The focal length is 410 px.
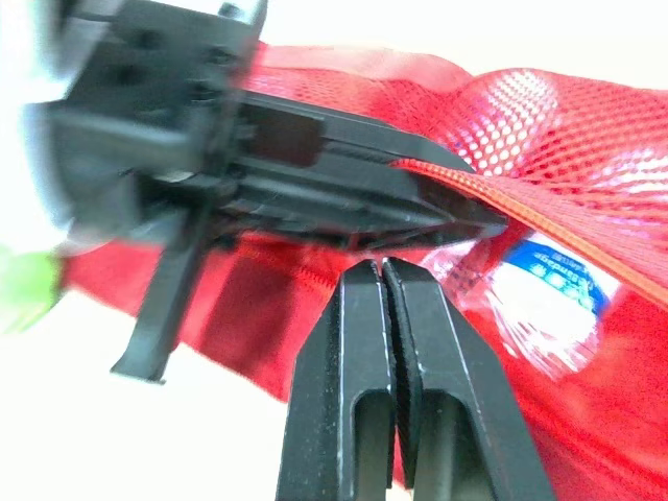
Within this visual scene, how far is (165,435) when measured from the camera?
0.166m

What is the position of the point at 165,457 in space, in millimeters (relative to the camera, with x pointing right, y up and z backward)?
(-67, -82, -161)

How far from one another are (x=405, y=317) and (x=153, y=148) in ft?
0.193

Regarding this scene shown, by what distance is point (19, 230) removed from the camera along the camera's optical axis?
8.9 cm

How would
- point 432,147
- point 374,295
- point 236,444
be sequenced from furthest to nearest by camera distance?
1. point 236,444
2. point 432,147
3. point 374,295

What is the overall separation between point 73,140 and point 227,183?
3.3 cm

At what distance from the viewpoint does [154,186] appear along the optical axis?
0.316ft

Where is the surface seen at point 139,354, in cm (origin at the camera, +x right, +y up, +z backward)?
(-4.8, -2.5, -9.9)

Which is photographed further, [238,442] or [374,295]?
[238,442]

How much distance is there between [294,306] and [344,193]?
2.63 inches

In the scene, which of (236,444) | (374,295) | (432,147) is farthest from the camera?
(236,444)

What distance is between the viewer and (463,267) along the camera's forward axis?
13.9cm

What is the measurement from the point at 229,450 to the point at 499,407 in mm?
131

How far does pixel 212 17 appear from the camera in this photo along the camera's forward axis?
0.091m

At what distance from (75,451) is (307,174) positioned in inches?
6.35

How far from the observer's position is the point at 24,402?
18.8 cm

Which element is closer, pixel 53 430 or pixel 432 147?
pixel 432 147

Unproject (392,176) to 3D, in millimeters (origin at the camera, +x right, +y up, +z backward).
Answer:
(14, 18, -100)

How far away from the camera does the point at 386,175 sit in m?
0.100

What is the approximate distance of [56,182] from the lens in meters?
0.085

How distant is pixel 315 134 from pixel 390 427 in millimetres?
67

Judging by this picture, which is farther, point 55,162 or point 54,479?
point 54,479

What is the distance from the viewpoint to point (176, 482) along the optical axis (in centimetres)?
15.5
